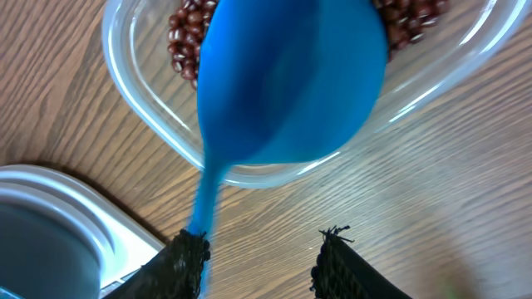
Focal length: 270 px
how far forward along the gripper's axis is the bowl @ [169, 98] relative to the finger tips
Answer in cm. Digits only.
12.8
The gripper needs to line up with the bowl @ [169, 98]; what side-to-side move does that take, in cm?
left: 7.2
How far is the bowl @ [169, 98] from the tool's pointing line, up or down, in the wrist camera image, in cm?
up: 2.1
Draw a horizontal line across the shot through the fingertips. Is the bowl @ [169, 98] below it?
no
